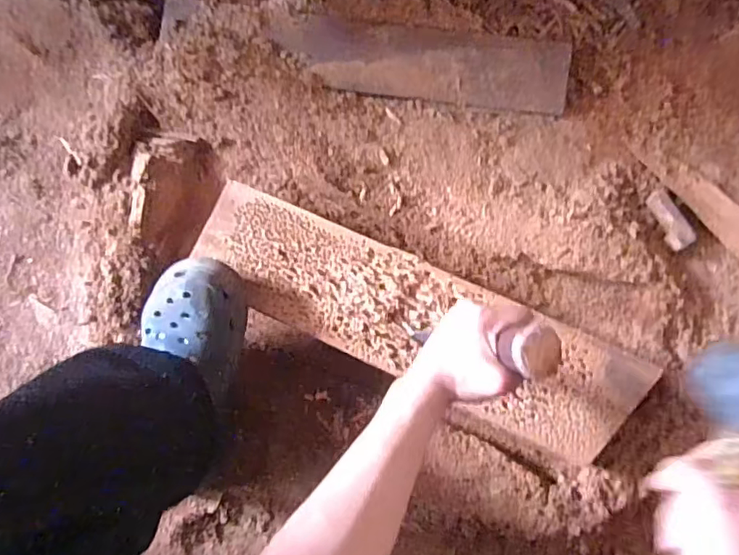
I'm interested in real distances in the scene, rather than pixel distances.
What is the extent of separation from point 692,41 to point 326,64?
461mm

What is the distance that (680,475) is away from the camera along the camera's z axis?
0.355m

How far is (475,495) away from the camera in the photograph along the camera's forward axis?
60.8cm

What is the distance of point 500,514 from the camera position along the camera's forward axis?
1.987ft

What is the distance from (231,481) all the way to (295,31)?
0.521 metres

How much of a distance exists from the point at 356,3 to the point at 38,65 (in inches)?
15.65

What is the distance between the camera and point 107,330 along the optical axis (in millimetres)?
641

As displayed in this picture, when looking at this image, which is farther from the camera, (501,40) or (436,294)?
(501,40)

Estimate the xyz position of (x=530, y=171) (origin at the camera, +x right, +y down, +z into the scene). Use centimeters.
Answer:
(18.7, -12.3, 65.9)

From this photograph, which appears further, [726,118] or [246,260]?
[726,118]

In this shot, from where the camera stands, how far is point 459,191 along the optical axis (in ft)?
2.137

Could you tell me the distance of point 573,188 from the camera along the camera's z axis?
65.6 cm

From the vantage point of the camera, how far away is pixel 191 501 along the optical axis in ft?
2.030

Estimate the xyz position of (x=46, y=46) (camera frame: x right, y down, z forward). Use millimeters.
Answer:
(-397, -283, 695)

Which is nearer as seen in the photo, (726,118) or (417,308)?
(417,308)

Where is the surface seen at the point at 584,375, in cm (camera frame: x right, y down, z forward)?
(22.2, 10.1, 58.3)

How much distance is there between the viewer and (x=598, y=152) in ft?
2.200

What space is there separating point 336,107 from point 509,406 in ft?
1.261

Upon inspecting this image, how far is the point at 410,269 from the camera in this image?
0.604m

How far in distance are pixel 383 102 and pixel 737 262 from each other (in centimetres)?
45.6

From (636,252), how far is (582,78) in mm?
221
